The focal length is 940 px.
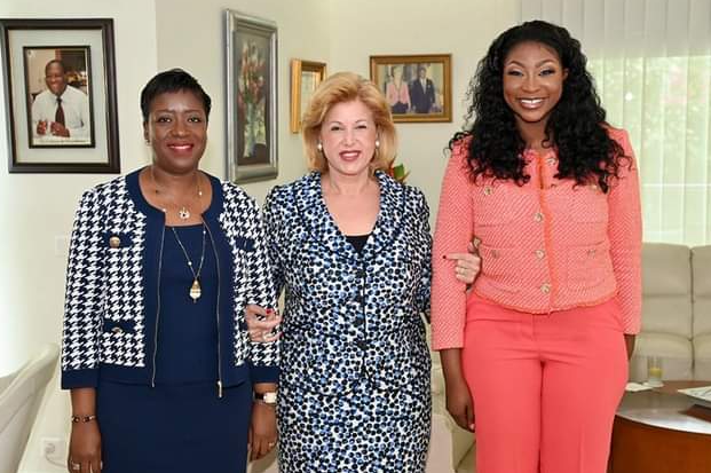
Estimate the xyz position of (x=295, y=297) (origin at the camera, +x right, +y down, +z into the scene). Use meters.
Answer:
(-0.15, 0.16, 2.42)

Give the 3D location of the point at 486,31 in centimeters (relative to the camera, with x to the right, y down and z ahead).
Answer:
(84, -132, 606)

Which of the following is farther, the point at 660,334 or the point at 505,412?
the point at 660,334

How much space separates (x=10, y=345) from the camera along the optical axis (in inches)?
161

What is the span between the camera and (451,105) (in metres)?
6.12

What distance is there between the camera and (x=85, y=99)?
3918 mm

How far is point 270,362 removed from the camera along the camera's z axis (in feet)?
7.68

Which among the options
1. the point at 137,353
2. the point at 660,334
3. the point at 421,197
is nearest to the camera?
the point at 137,353

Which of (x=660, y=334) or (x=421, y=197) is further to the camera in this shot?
(x=660, y=334)

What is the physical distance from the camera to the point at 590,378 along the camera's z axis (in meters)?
2.20

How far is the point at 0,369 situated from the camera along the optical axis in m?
4.11

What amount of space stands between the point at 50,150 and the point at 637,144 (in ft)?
11.7

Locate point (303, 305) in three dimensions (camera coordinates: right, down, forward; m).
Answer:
(-0.13, 0.17, 2.39)

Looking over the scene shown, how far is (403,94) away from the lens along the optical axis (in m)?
6.15

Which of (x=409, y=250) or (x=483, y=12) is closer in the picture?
(x=409, y=250)

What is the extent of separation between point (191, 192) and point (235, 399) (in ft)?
1.66

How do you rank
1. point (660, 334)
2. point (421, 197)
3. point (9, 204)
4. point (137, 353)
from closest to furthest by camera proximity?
point (137, 353) → point (421, 197) → point (9, 204) → point (660, 334)

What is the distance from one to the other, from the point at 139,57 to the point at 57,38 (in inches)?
14.4

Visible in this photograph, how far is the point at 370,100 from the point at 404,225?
337 millimetres

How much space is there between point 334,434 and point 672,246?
3733 millimetres

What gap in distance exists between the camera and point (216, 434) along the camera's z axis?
2243 millimetres

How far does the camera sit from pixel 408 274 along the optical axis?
7.90 feet

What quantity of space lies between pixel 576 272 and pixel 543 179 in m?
0.24
